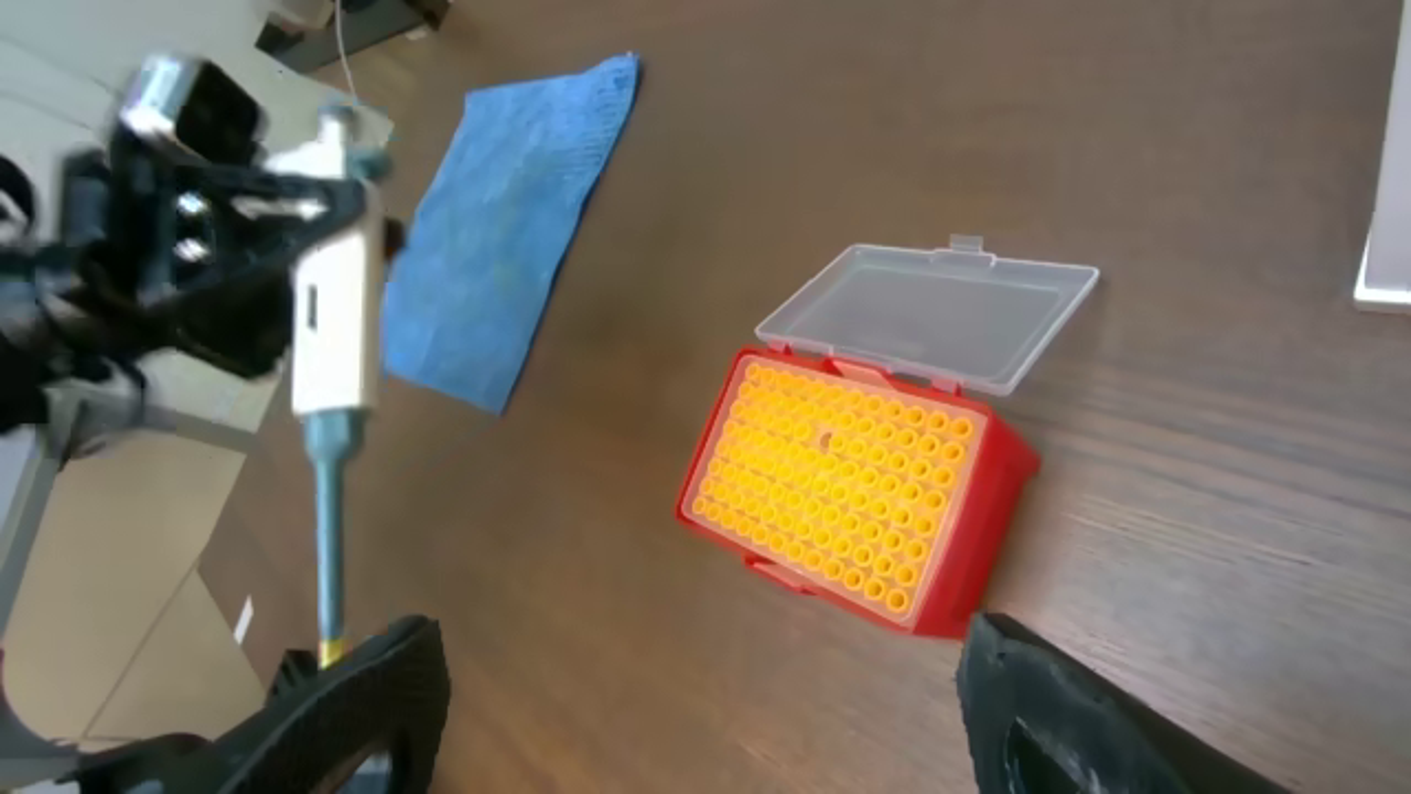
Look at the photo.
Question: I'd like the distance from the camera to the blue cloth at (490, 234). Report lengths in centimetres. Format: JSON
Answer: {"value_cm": 64.8}

